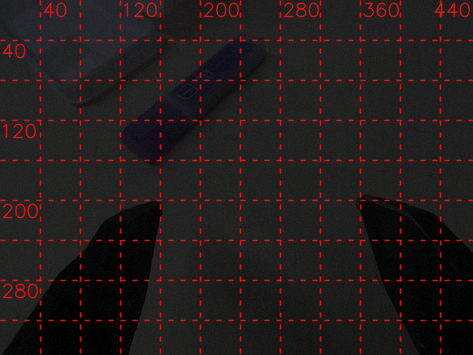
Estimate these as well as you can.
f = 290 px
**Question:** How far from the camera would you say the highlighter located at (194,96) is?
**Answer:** 6.9 inches

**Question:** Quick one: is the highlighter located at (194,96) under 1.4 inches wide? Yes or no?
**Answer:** yes

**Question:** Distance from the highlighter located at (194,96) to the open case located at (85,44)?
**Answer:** 4.9 inches

